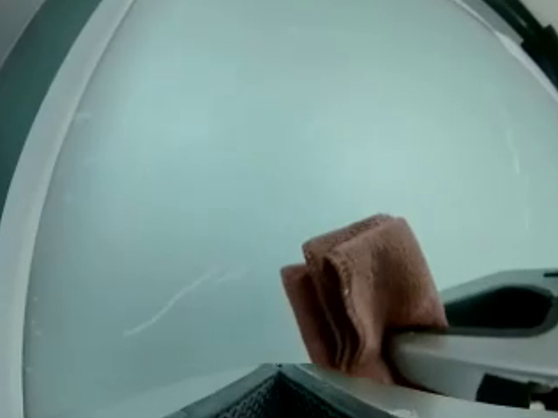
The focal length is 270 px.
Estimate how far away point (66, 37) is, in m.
0.17
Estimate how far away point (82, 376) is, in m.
0.20
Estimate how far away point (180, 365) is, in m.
0.23
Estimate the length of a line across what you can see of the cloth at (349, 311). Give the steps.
True span ≈ 7.6 cm
Edge pixels: (298, 331), (434, 279)
Apparent span = sqrt((434 - 298)^2 + (331 - 279)^2) = 146 px
